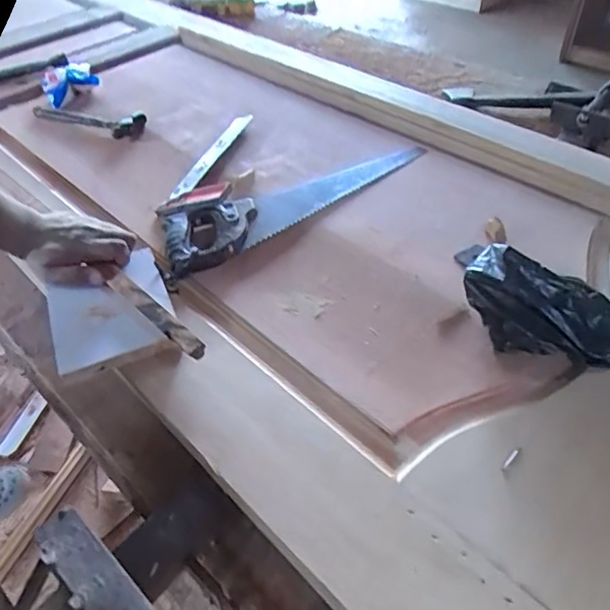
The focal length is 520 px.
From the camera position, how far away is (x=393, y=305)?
2.138 ft

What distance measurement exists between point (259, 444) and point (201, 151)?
2.098 feet

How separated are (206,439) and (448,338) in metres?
0.301

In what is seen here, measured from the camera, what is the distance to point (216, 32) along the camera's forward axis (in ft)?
4.606

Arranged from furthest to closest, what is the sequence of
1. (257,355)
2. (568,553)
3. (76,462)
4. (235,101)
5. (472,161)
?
1. (76,462)
2. (235,101)
3. (472,161)
4. (257,355)
5. (568,553)

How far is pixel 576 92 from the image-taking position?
45.07 inches

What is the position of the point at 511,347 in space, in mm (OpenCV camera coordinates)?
(224, 46, 568)

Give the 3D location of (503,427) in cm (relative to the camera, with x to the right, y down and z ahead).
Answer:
(19.4, 12.0, 51.3)

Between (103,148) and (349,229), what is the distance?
0.542 meters

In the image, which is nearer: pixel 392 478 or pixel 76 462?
pixel 392 478

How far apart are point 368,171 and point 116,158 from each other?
1.551ft

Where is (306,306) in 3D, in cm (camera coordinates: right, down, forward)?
(0.2, 0.1, 65.1)

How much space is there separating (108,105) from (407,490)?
107.1 centimetres

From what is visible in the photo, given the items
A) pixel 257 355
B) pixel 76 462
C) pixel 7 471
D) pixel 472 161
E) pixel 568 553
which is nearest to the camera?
pixel 568 553

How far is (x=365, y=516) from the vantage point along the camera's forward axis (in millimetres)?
455

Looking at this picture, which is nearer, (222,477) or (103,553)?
(103,553)

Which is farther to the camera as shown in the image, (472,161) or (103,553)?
(472,161)

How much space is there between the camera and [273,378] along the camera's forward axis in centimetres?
57.1

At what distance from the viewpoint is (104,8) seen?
168.4 centimetres

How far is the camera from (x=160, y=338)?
0.582 m

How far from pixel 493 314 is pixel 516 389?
8.5 centimetres

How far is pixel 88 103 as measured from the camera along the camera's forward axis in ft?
3.961

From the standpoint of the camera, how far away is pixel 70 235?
0.648m
